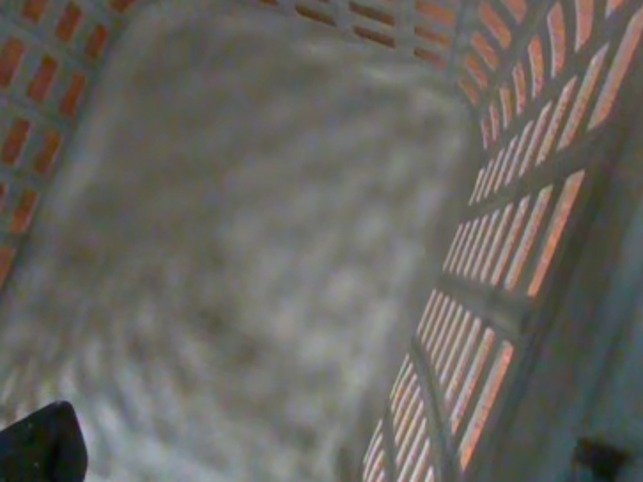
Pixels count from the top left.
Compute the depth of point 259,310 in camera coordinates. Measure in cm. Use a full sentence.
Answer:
Seen from the camera, point 259,310 lies at a depth of 29.1 cm.
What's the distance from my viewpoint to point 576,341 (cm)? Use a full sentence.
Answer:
Looking through the camera, point 576,341 is about 7.3 cm away.
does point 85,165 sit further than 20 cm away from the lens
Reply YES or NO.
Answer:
YES
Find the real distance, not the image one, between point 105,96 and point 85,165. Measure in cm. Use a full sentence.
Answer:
A straight line from point 105,96 to point 85,165 would be 3.8 cm long.
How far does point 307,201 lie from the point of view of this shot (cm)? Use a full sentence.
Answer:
Looking through the camera, point 307,201 is about 28.9 cm away.
